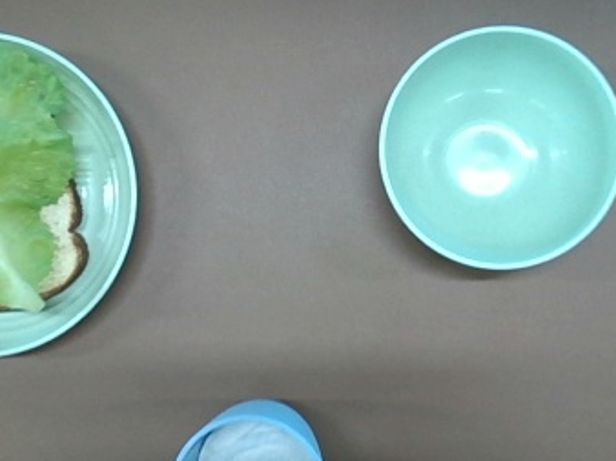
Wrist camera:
Input: Estimate how far from the lens the surface at 595,179 is. Report lengths in millimetres.
Output: Approx. 406 mm.
Input: How far off is the surface at 121,308 from whoever took this picture, in millimetres?
Output: Approx. 448 mm.
Input: Please verify whether the lens is less than 190 mm from the surface at 482,133.
Output: No.
Input: Estimate the distance from the camera to the surface at 361,438. Report lengths in millimetres.
Output: Approx. 439 mm.
Input: What's the distance to the surface at 549,235 from the camera position, in millimetres?
Output: Approx. 411 mm.
